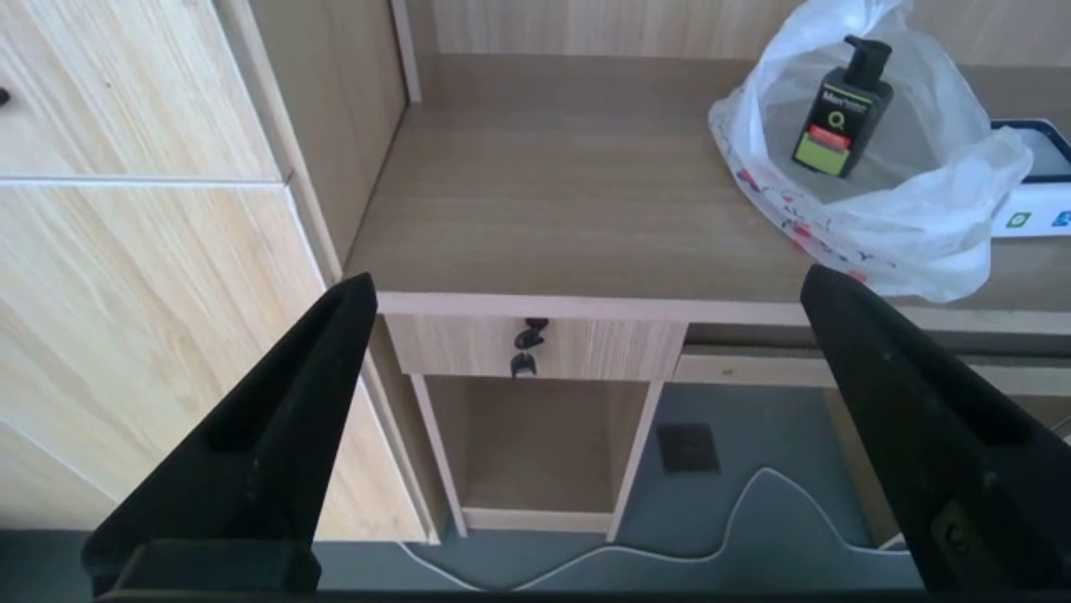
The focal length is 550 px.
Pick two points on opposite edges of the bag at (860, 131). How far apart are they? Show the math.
Physical size: about 28.4 cm
Opposite edges: (771, 42), (990, 261)
Size in the image = sqrt((990 - 771)^2 + (261 - 42)^2) = 310 px
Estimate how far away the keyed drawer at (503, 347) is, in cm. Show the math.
Physical size: about 28.4 cm
Opposite edges: (395, 344), (679, 352)
Size in the image = sqrt((679 - 395)^2 + (352 - 344)^2) = 284 px
Depth = focal length * physical size / size in the image = 550 * 28.4 / 284 = 55.0 cm
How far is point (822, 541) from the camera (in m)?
1.013
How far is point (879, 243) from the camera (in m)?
0.440
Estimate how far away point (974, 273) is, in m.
0.432
